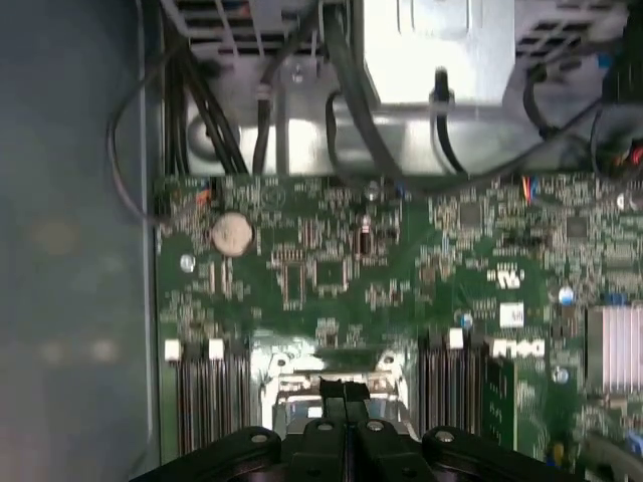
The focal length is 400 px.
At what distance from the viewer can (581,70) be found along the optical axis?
223 mm

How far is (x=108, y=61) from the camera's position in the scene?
0.528ft

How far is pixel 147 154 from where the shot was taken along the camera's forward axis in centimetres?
19.8

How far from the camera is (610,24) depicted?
7.07 inches

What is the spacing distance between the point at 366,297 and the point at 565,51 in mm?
163

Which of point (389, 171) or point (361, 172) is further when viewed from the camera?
point (361, 172)

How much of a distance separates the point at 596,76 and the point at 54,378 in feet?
0.969

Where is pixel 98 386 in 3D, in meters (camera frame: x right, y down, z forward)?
(-0.085, 0.053, 0.151)

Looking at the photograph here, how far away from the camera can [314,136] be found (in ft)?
0.721

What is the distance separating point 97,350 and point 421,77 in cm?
15.1

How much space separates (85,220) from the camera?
144mm

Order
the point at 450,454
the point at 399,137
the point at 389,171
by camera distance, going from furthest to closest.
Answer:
1. the point at 399,137
2. the point at 389,171
3. the point at 450,454

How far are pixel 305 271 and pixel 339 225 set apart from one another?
2.9 centimetres

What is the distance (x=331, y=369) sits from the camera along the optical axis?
208 millimetres

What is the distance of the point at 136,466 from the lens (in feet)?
0.596

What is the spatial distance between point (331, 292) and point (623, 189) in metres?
0.167

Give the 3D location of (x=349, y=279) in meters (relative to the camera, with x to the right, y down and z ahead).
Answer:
(0.015, 0.017, 0.208)

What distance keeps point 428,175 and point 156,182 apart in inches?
5.51

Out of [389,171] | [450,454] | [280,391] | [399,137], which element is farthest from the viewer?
[399,137]

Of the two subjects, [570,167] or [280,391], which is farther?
[570,167]

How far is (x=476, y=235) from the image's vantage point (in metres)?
0.210

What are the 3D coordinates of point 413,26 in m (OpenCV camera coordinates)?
(0.029, -0.069, 0.123)
